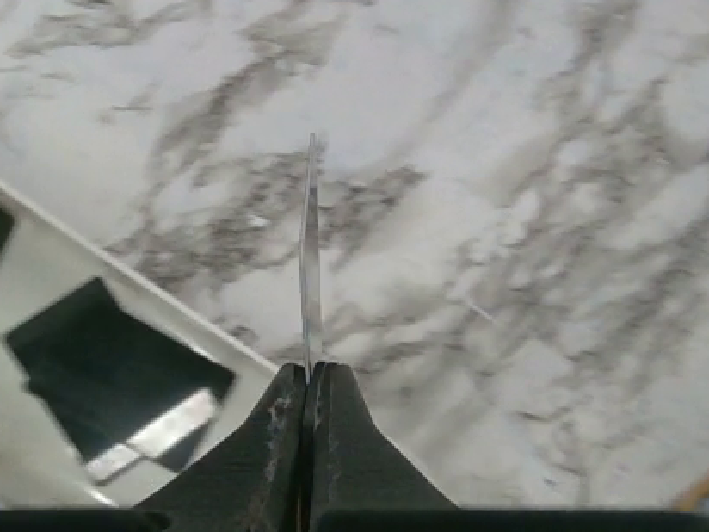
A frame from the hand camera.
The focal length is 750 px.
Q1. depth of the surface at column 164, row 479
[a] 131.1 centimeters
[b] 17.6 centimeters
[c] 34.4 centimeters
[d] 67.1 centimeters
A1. c

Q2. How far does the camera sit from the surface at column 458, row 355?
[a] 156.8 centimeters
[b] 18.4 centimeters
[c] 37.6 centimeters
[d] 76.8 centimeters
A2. c

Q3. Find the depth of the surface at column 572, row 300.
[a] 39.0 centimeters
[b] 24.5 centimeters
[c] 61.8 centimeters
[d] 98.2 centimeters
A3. a

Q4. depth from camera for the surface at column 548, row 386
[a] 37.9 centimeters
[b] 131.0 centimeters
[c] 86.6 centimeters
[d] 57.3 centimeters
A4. a

